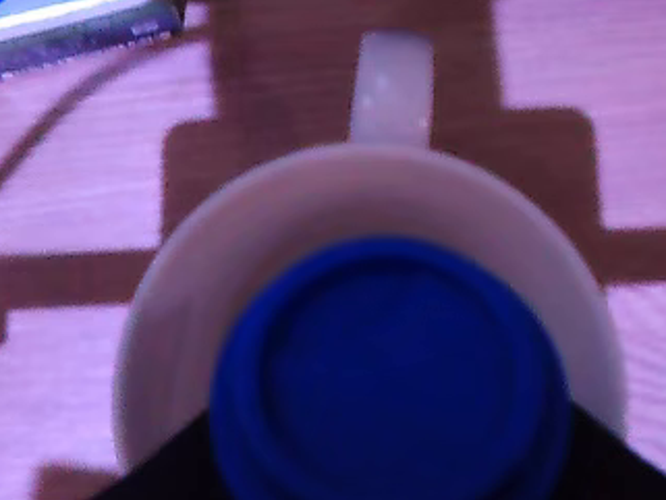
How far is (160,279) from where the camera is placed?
0.15 metres

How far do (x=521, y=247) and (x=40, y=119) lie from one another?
131 millimetres

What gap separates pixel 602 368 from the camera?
15.3 cm

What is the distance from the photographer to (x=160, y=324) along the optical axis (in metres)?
0.16

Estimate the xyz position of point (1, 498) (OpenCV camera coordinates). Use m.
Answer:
(-0.076, 0.057, 0.225)

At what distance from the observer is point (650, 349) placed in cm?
23.0

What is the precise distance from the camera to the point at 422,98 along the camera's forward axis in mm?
167

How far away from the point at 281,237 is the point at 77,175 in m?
0.09

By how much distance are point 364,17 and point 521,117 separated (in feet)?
0.15

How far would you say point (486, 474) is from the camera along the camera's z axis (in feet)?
0.24

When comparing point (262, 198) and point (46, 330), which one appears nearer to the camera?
point (262, 198)

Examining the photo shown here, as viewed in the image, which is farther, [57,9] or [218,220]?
[57,9]

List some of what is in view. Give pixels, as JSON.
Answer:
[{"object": "cup", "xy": [364, 223]}]

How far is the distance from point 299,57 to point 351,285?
16.0 cm

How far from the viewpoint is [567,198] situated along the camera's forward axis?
233mm

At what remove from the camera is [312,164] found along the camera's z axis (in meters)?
0.15

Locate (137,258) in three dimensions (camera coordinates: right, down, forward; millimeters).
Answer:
(-47, 2, 230)

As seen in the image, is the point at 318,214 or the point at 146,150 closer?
the point at 318,214
